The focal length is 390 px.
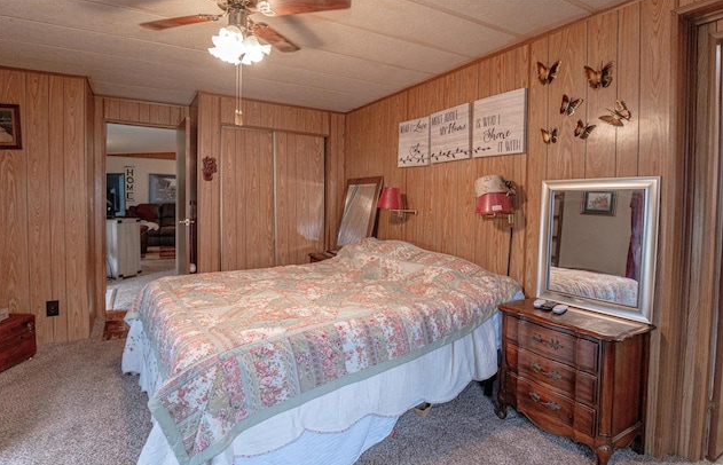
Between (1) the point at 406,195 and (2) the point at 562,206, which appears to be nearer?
(2) the point at 562,206

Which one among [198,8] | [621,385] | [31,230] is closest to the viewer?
[621,385]

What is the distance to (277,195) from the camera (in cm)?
432

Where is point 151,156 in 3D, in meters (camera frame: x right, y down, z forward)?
(-5.08, -1.85, 9.42)

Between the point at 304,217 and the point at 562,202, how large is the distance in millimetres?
2856

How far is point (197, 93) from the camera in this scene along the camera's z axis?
377cm

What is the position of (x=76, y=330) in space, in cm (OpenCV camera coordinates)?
(-254, 87, 346)

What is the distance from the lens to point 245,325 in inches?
68.2

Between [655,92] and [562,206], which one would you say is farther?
[562,206]

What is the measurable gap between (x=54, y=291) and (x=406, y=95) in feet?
11.7

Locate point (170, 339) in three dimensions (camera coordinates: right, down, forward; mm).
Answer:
(-801, 449, 1629)

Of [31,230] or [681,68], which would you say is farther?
[31,230]

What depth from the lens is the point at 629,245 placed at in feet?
6.58

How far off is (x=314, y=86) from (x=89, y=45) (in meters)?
1.69

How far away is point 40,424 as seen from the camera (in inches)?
84.0

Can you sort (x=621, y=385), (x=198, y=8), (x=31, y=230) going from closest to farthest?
(x=621, y=385) → (x=198, y=8) → (x=31, y=230)

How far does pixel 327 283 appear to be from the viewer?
271 cm

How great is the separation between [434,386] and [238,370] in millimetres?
1119

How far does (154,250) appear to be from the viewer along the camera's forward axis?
8839 mm

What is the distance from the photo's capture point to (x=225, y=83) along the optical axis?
3.48 m

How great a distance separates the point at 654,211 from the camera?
1.90 metres

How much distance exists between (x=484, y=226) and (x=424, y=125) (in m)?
1.08

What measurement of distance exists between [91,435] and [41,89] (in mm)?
2849
